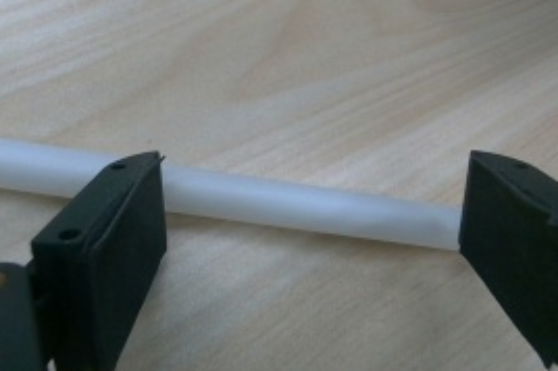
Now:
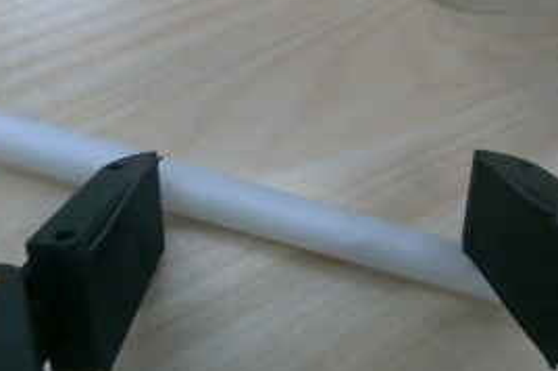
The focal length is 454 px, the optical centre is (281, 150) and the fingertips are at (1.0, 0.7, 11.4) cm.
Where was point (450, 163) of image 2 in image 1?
[404, 96]
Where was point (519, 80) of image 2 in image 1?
[462, 26]
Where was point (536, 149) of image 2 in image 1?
[477, 83]
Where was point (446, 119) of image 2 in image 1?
[398, 58]
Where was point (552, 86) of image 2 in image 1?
[491, 31]
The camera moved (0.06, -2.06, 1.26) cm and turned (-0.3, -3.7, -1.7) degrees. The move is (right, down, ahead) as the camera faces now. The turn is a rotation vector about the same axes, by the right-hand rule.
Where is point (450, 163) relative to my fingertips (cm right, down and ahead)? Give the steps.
Same point in image 1: (404, 96)
Lens distortion: small
Corrected for the turn = (404, 96) rotated by (0.3, 3.7, 1.7) degrees = (438, 97)
Disparity in y = 97 - 163 = -66 px
Pixels from centre = 97 - 150 = -53 px
Depth = (focal length * move down - pixels from centre * move ahead) / disparity = (454 * (-2.06) - (-53) * 1.26) / (-66) = (-935.24 - (-66.78)) / (-66) = -868.46 / (-66) = 13.2 cm
Right of the camera = (x - centre x) * depth / focal length = (450 - 281) * 13.2 / 454 = 4.9 cm
Down from the camera = (y - centre y) * depth / focal length = (163 - 150) * 13.2 / 454 = 0.4 cm
Offset = (right, down, depth) - fingertips = (4.9, 0.4, 13.2) - (1.0, 0.7, 11.4) = (3.9, -0.3, 1.8) cm
Would closing now pinch that exact spot? no
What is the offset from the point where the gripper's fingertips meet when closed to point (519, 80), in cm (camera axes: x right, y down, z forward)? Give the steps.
Same point in image 1: (462, 26)
Lens distortion: small
Corrected for the turn = (462, 26) rotated by (0.3, 3.7, 1.7) degrees = (501, 26)
Disparity in y = 26 - 80 = -54 px
Pixels from centre = 26 - 150 = -124 px
Depth = (focal length * move down - pixels from centre * move ahead) / disparity = (454 * (-2.06) - (-124) * 1.26) / (-54) = (-935.24 - (-156.24)) / (-54) = -779 / (-54) = 14.4 cm
Right of the camera = (x - centre x) * depth / focal length = (519 - 281) * 14.4 / 454 = 7.5 cm
Down from the camera = (y - centre y) * depth / focal length = (80 - 150) * 14.4 / 454 = -2.2 cm
Offset = (right, down, depth) - fingertips = (7.5, -2.2, 14.4) - (1.0, 0.7, 11.4) = (6.5, -2.9, 3.0) cm
Would closing now pinch that exact spot? no
